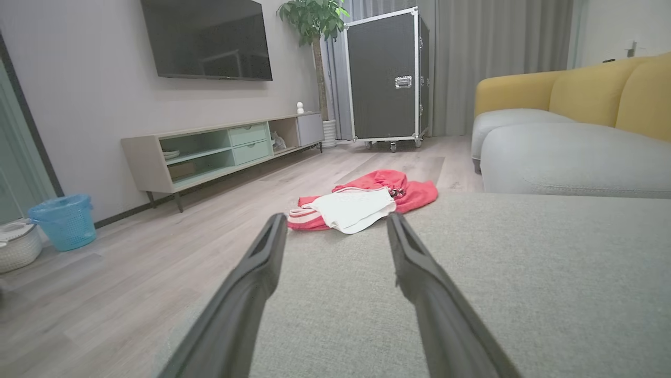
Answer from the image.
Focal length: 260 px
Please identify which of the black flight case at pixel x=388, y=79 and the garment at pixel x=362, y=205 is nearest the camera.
the garment
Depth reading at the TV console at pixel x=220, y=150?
193 centimetres
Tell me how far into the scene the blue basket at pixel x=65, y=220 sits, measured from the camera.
126 centimetres
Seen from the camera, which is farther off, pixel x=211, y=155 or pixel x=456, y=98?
pixel x=456, y=98
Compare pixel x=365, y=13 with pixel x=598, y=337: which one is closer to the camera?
pixel x=598, y=337
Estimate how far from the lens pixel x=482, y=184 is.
163 centimetres
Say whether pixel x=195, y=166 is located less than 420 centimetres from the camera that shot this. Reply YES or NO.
YES
